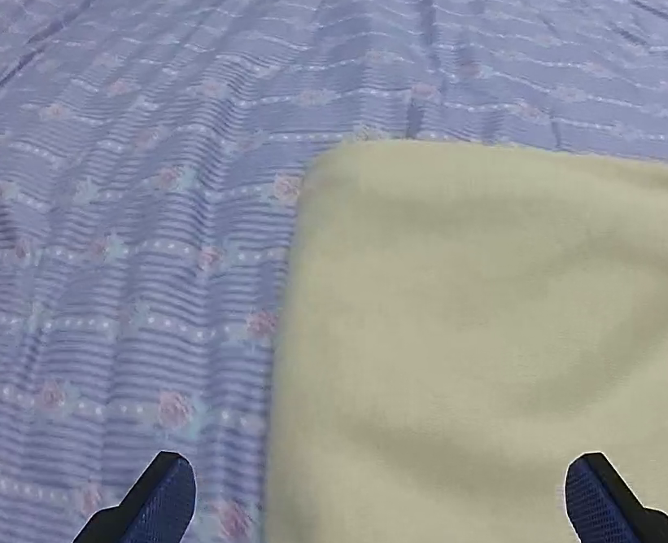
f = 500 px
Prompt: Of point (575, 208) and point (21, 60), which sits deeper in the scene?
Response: point (21, 60)

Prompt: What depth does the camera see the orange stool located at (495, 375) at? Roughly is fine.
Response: orange stool not found

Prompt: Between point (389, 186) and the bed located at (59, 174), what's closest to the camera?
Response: point (389, 186)

